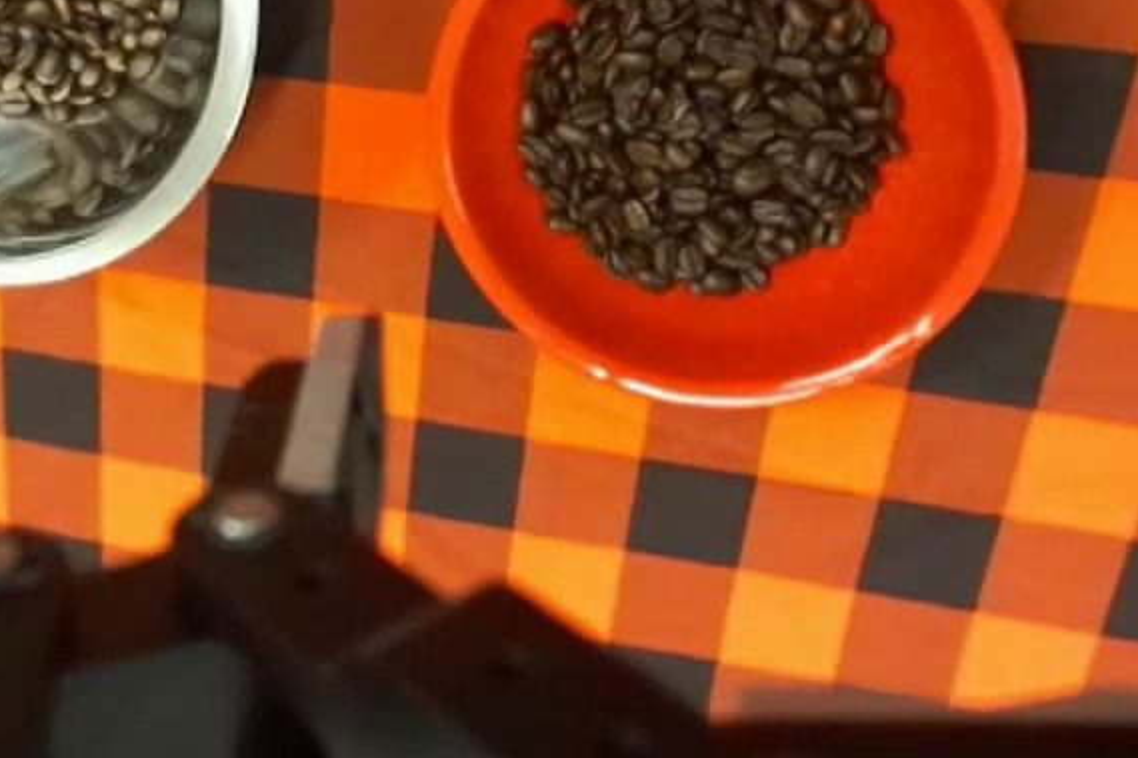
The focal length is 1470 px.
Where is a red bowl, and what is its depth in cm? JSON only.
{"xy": [765, 347], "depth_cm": 46.2}
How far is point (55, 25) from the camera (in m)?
0.49
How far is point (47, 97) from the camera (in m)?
0.49
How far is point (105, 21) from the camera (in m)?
0.48
